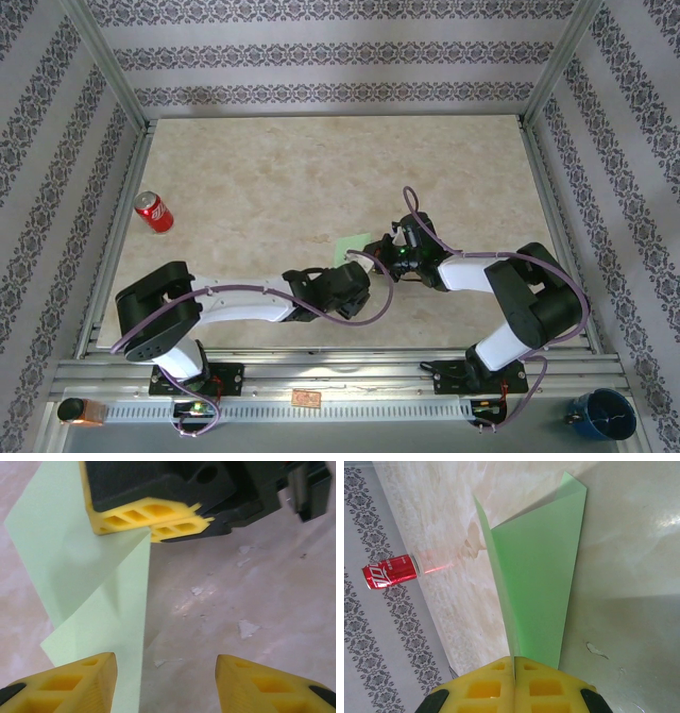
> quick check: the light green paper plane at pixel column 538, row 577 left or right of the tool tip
Right.
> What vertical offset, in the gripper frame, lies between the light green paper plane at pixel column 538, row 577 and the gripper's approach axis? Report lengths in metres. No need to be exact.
0.03 meters up.
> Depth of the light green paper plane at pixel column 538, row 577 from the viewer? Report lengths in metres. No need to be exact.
~0.11 meters.
